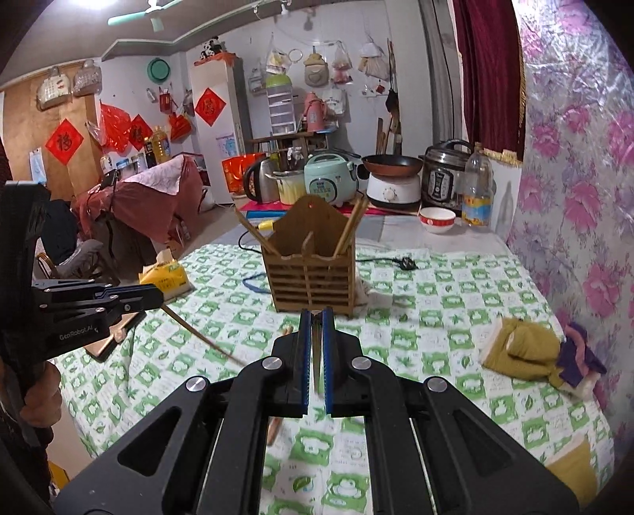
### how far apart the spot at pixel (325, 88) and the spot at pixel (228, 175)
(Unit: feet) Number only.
4.3

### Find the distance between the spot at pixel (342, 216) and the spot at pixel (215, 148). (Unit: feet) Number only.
8.3

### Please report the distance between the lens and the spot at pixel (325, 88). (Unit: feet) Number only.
6.6

